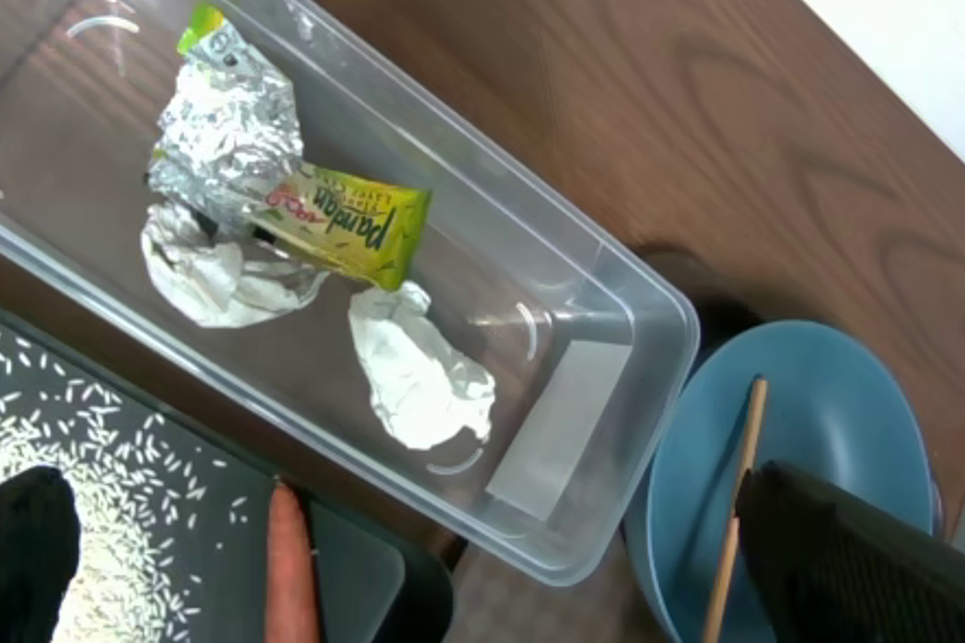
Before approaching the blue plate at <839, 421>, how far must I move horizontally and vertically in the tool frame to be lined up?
Right: 0.267m / down: 0.211m
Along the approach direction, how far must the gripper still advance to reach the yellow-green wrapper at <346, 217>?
~0.225m
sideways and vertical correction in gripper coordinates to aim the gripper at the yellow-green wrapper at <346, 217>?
Left: 0.025m / down: 0.056m
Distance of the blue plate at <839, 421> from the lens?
~0.432m
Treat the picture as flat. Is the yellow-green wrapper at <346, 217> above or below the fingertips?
Above
